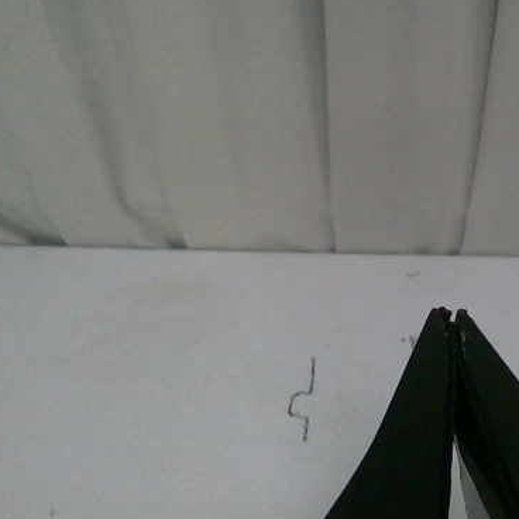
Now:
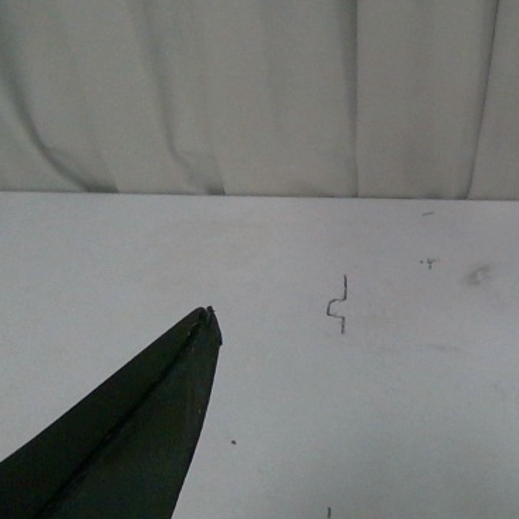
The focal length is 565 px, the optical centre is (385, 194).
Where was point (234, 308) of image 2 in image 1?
[179, 405]
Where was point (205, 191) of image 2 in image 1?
[164, 244]
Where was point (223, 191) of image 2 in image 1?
[184, 244]
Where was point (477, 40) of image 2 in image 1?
[467, 85]
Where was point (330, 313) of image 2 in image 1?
[292, 412]
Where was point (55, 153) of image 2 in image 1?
out of view
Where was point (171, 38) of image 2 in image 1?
[109, 82]
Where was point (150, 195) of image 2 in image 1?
[101, 248]
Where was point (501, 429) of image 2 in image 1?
out of view
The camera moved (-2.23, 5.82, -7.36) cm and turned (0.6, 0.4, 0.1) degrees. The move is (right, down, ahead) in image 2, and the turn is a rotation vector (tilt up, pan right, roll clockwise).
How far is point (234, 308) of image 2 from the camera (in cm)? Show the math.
In image 1: (179, 405)
Lens distortion: small
Corrected for the turn = (179, 405) rotated by (-0.6, -0.4, -0.1) degrees = (174, 413)
Parallax in y = 413 - 308 = 105 px
Pixels from centre = 413 - 194 = 219 px
Depth = (focal length * move down - pixels from centre * move ahead) / parallax = (565 * 5.82 - 219 * (-7.36)) / 105 = (3288.3 - (-1611.84)) / 105 = 4900.14 / 105 = 46.7 cm
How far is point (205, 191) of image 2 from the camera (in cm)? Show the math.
In image 1: (164, 244)
Lens distortion: small
Corrected for the turn = (164, 244) rotated by (-0.6, -0.4, -0.1) degrees = (159, 251)
Parallax in y = 251 - 191 = 60 px
Pixels from centre = 251 - 194 = 57 px
Depth = (focal length * move down - pixels from centre * move ahead) / parallax = (565 * 5.82 - 57 * (-7.36)) / 60 = (3288.3 - (-419.52)) / 60 = 3707.82 / 60 = 61.8 cm
